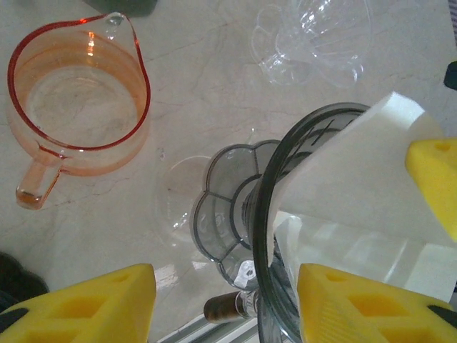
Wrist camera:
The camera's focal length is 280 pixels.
[request] In a swap of the smoky dripper @ (228,215) and the orange jug @ (75,107), is the orange jug @ (75,107)'s trip across the image toward the right or left?
[reply] Right
[request] If the column index for the smoky dripper @ (228,215) were accidentally copied from the orange jug @ (75,107), would it be too large or too small, with columns numbered left to right?
[reply] Too small
